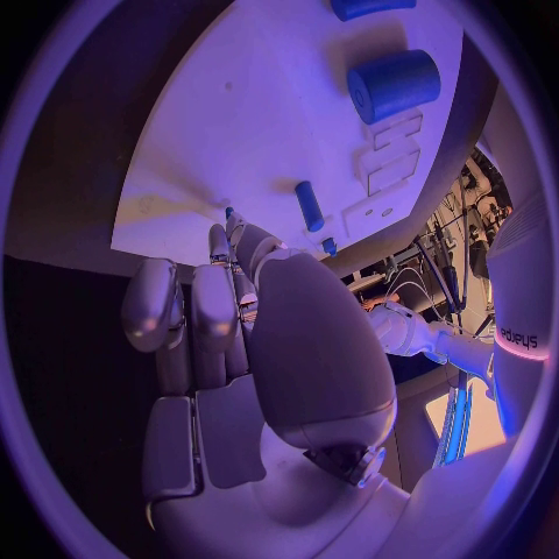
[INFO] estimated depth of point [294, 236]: 24.0 cm.
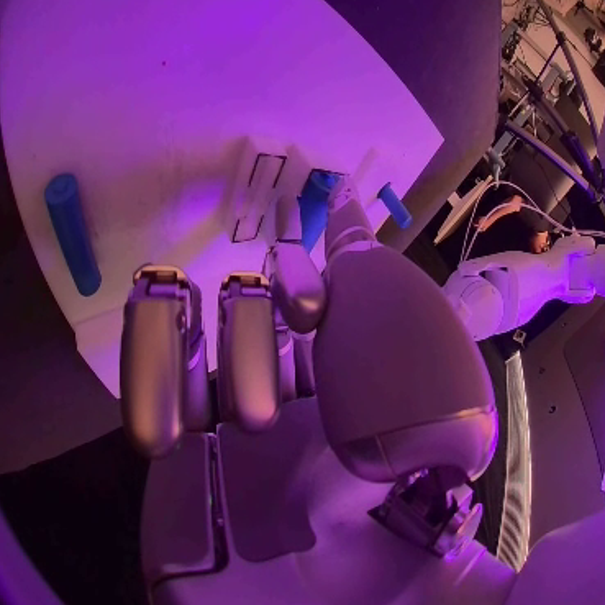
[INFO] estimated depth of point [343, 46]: 7.9 cm.
